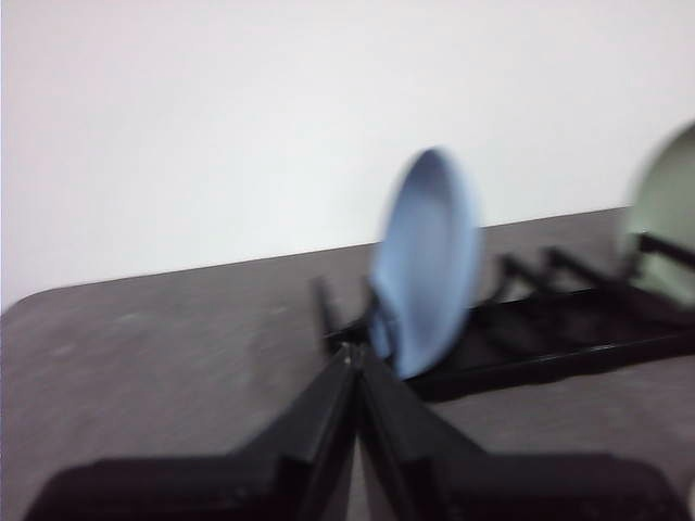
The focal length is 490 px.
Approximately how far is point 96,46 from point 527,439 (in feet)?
2.261

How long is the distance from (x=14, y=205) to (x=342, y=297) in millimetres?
495

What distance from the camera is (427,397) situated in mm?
401

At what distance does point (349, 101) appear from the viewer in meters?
0.721

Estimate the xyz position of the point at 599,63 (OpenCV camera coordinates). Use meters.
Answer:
(0.369, -0.299, 0.750)

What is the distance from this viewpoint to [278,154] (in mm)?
734

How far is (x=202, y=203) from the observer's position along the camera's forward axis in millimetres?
743

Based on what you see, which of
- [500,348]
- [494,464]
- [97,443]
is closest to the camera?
[494,464]

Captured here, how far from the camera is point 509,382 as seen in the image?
41.2 centimetres

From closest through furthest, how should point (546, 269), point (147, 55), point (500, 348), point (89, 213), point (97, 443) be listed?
point (97, 443)
point (500, 348)
point (546, 269)
point (147, 55)
point (89, 213)

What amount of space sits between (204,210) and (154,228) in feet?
0.261

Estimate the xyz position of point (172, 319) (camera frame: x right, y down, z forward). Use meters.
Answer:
(-0.224, 0.072, 0.604)

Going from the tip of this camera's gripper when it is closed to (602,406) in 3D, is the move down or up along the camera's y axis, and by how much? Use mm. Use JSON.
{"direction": "down", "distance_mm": 82}

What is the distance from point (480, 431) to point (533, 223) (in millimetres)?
516

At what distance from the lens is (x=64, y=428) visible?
0.426 meters

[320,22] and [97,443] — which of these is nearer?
[97,443]

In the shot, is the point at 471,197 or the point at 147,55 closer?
the point at 471,197

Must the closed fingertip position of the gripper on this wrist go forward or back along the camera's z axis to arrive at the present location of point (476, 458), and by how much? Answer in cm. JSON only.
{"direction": "back", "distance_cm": 6.6}

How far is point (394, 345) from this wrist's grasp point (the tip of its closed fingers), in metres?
0.299

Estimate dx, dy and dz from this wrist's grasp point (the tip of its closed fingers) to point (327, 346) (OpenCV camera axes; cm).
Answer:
(-2.2, 3.5, 24.9)

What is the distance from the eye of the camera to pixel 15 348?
57.4 centimetres

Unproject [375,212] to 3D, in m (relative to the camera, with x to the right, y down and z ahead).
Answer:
(0.031, -0.078, 0.785)

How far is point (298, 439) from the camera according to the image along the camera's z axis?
84mm

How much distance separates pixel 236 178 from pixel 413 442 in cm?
69.9

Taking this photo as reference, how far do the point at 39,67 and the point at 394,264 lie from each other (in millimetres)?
549

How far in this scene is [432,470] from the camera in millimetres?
56
